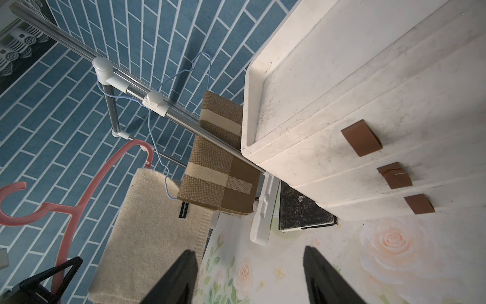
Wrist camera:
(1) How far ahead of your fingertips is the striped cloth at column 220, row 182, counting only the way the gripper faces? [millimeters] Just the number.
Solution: 318
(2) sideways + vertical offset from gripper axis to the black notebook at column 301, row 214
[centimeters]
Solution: 13 to the right, 21 down
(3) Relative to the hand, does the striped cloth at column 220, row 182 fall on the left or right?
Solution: left
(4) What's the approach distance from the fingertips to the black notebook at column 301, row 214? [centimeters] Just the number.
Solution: 25
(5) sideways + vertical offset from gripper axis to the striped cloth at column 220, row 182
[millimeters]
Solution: 70 to the left, 171 down
